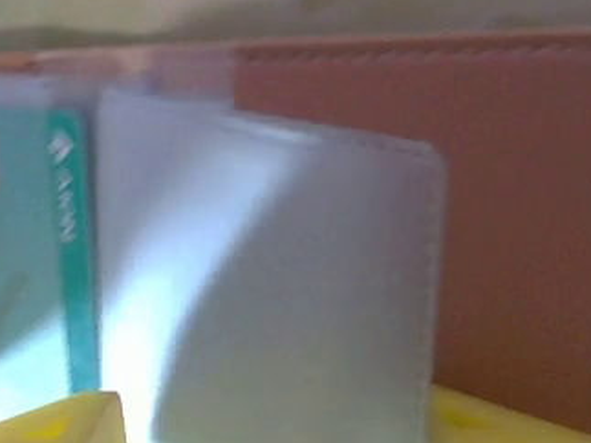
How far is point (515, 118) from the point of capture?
0.293 ft

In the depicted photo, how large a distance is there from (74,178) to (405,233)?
0.058 m

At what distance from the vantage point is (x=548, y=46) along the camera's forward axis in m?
0.087

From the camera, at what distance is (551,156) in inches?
3.49

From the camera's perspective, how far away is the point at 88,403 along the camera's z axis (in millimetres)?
87

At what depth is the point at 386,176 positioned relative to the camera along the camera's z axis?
0.088 metres

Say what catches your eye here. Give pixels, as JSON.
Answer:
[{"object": "clear sleeve", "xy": [273, 304]}]

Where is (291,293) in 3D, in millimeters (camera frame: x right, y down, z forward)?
(-1, 9, 95)

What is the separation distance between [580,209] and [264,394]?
47 mm

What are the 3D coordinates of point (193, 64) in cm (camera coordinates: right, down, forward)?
(-1.6, -2.5, 11.0)

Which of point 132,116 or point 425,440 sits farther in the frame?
point 132,116

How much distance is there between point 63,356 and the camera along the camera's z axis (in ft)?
0.418

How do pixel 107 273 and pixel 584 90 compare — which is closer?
pixel 584 90

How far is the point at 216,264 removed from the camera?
0.102 meters

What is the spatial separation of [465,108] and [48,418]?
2.49 inches

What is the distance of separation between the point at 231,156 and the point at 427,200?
0.088 ft

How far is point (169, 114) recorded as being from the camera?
0.339 feet
